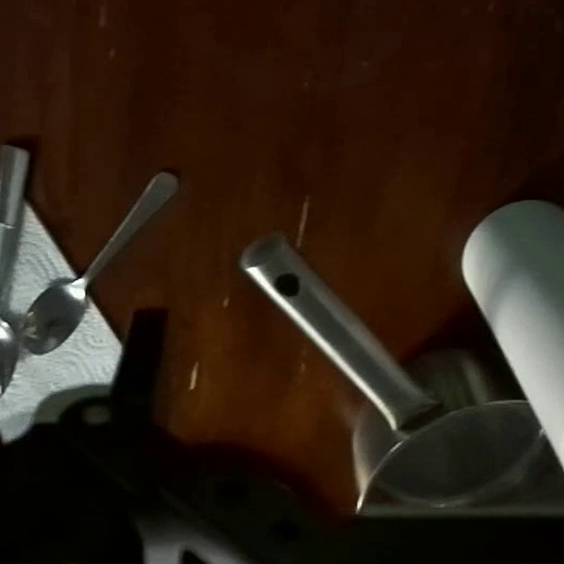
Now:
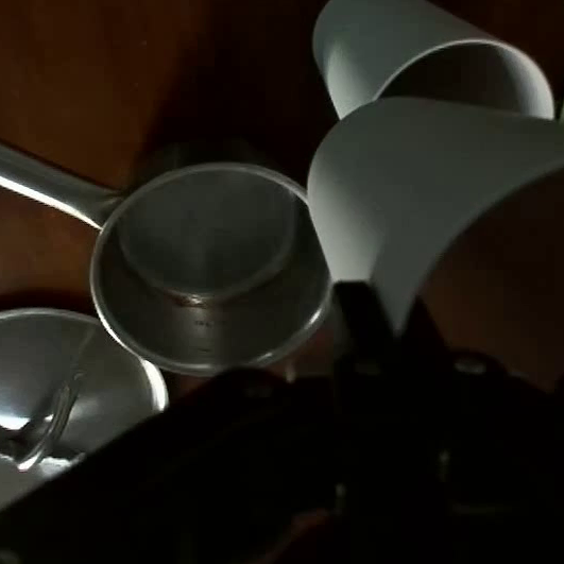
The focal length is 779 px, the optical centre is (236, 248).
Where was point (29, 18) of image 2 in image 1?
[380, 195]
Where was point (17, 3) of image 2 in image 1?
[377, 178]
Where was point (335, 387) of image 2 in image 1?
on the gripper
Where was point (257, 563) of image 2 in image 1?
on the gripper
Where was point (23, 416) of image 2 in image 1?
out of view
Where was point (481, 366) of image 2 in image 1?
on the gripper
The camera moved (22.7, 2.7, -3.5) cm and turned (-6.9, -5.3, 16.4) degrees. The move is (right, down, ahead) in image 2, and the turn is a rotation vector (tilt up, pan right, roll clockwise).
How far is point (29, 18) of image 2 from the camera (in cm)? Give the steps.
Same point in image 1: (380, 195)
Lens distortion: small
Corrected for the turn = (380, 195) rotated by (6.9, 5.3, -16.4) degrees = (423, 48)
Shift in x = 423 − 29 = 394 px
Pixels from centre = 423 − 236 = 187 px
Depth = (focal length × move right − pixels from centre × move ahead) ÷ shift = (779 × 22.7 − 187 × (-3.5)) ÷ 394 = (17683.3 − (-654.5)) ÷ 394 = 18337.8 ÷ 394 = 46.5 cm
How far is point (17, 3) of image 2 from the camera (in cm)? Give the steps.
Same point in image 1: (377, 178)
Lens distortion: small
Corrected for the turn = (377, 178) rotated by (6.9, 5.3, -16.4) degrees = (415, 31)
Shift in x = 415 − 17 = 398 px
Pixels from centre = 415 − 236 = 179 px
Depth = (focal length × move right − pixels from centre × move ahead) ÷ shift = (779 × 22.7 − 179 × (-3.5)) ÷ 398 = (17683.3 − (-626.5)) ÷ 398 = 18309.8 ÷ 398 = 46.0 cm
